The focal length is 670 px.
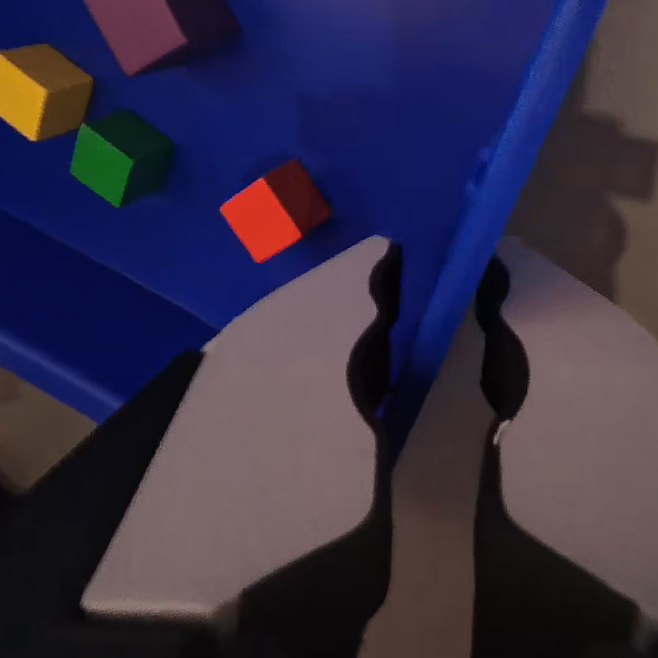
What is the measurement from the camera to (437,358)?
4.23 inches

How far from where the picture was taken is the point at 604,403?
83 mm

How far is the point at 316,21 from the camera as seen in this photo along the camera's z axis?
18.4cm

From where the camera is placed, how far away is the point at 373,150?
0.19 m

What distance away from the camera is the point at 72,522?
0.253ft

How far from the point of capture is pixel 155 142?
0.22 m

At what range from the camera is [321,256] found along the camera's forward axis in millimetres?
220

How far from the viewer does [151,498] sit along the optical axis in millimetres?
78

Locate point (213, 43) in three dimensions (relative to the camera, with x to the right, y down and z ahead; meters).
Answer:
(-0.030, -0.080, 0.192)

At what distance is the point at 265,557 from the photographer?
0.07 meters
